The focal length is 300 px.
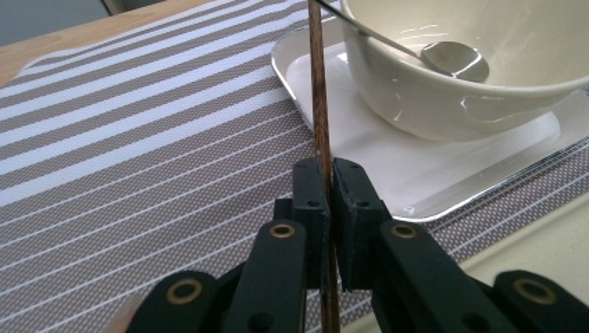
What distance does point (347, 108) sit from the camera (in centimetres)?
19.0

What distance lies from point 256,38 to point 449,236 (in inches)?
7.47

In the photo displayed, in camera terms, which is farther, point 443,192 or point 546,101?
point 443,192

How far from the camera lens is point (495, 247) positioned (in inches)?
5.49

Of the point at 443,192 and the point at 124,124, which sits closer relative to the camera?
the point at 443,192

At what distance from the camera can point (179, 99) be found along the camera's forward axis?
202 millimetres

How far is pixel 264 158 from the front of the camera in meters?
0.175

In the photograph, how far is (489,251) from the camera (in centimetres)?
13.9

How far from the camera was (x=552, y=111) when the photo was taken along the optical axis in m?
0.179

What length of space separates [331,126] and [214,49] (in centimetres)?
11.4

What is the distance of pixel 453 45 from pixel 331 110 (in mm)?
87

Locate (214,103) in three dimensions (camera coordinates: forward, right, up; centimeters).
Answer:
(19.9, -5.3, 4.2)

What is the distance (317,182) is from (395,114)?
0.273 feet

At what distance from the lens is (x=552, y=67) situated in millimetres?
150

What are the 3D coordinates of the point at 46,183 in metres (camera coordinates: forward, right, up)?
(0.173, -0.144, -0.010)

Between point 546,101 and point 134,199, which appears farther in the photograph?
point 134,199

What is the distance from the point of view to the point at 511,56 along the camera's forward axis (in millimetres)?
175

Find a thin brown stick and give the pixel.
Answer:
[318, 97]
